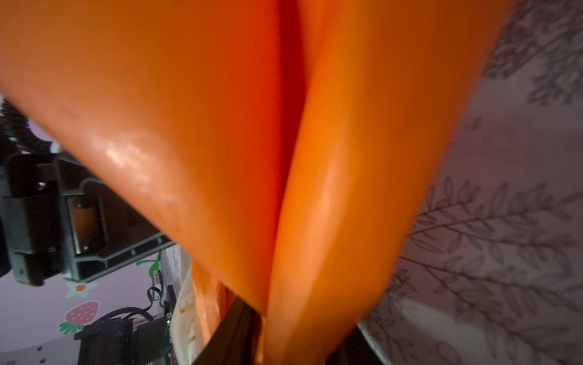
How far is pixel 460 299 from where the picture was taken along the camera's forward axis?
0.212 feet

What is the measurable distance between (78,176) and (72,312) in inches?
28.82

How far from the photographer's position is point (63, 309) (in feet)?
1.761

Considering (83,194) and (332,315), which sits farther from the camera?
(83,194)

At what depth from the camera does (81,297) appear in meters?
0.557

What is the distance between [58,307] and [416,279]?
0.839 metres

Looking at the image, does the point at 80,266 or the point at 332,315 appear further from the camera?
the point at 80,266

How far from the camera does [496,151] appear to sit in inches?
2.31

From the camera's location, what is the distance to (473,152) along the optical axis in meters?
0.063

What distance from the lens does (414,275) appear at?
0.075 m

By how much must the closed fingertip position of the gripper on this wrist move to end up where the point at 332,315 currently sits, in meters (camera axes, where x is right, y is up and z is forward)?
(0.013, 0.016, -0.040)

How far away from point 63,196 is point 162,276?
59.6cm

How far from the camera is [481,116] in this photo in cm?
6.1

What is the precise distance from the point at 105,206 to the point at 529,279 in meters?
0.170

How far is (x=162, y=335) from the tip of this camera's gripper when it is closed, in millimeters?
435

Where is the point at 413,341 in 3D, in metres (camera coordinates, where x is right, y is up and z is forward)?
(0.046, -0.056, 0.075)

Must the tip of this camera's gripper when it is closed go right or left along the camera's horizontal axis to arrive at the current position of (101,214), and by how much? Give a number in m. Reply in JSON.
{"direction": "left", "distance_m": 0.097}

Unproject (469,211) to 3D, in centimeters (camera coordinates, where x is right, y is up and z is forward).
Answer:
(5.6, -1.0, 6.3)

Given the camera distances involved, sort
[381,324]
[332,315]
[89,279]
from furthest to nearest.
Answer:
[89,279] → [381,324] → [332,315]

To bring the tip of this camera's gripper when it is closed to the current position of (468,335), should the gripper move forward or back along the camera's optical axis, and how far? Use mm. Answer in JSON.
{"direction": "back", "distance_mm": 31}

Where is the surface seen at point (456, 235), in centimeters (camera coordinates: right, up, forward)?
(5.4, -1.8, 6.6)

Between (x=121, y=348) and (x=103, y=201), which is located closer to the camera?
(x=103, y=201)

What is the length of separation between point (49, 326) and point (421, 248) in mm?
862

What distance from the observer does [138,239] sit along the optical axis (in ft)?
0.363

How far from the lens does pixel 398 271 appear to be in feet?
0.262

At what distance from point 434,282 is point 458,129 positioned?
4.9cm

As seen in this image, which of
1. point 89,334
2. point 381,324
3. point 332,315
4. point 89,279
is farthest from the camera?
point 89,334
